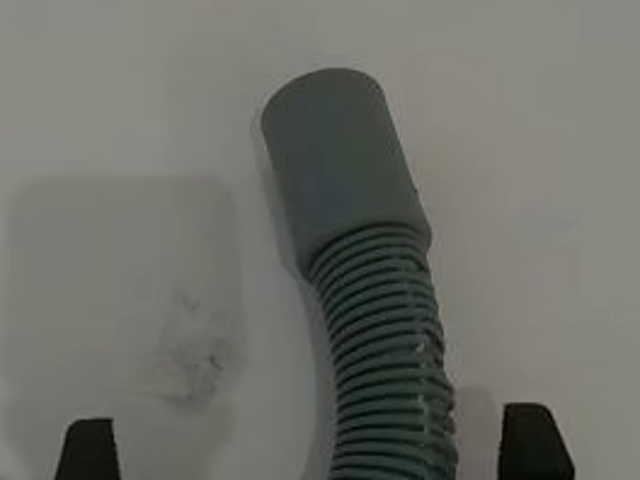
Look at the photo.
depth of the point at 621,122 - 245 mm
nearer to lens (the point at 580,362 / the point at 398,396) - the point at 398,396
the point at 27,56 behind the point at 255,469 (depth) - 39 mm
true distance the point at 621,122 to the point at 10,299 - 155 mm
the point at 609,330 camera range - 220 mm
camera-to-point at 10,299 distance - 210 mm
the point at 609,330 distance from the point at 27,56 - 156 mm
